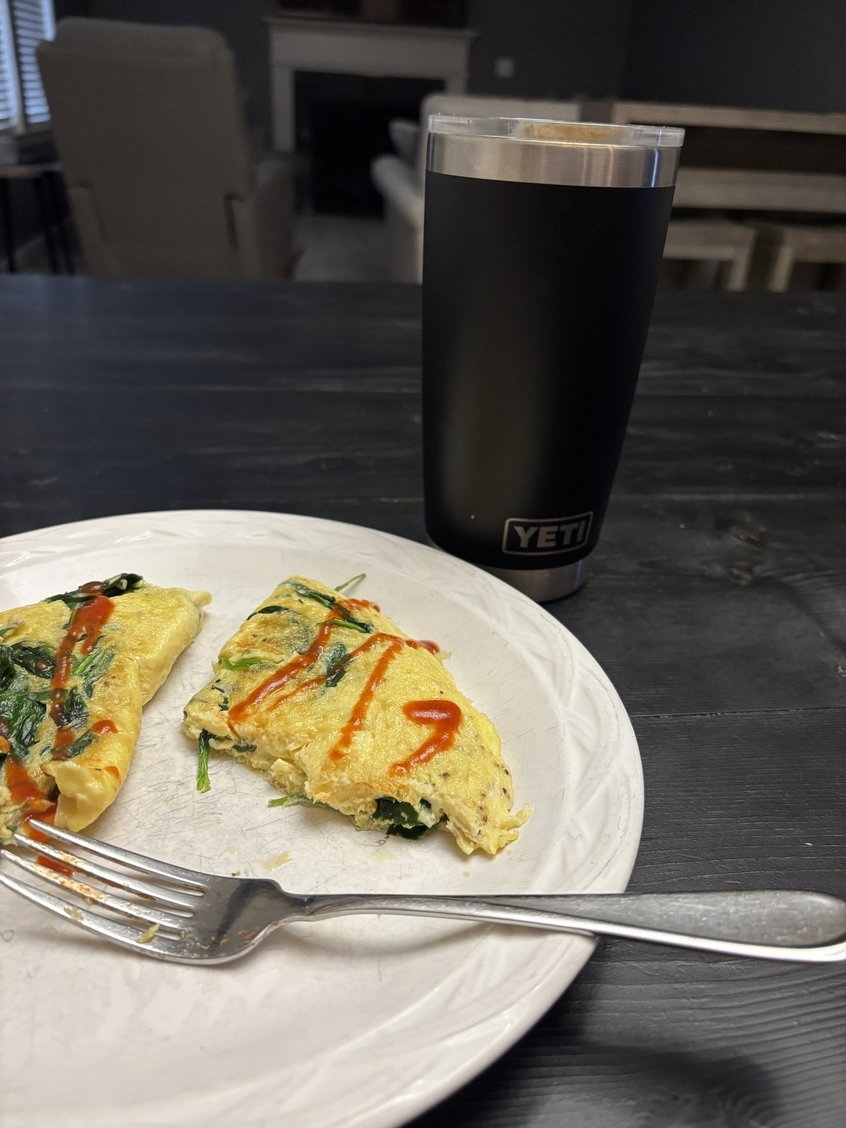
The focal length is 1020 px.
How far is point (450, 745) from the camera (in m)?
0.326
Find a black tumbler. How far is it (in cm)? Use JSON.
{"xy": [535, 332], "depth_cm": 36.7}
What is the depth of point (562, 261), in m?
0.350
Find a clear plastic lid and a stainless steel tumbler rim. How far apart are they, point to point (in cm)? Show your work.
Clear plastic lid: at (559, 132), depth ≈ 34.4 cm
Stainless steel tumbler rim: at (553, 152), depth ≈ 33.5 cm
Difference across the image ≈ 1.1 cm
Depth difference = 34.4 − 33.5 = 0.9 cm
Straight-line distance = √(difference across the image² + depth difference²) = √(1.1² + 0.9²) = 1.4 cm
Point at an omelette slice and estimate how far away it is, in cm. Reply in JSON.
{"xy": [355, 721], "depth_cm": 33.5}
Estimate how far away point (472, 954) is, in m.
0.266
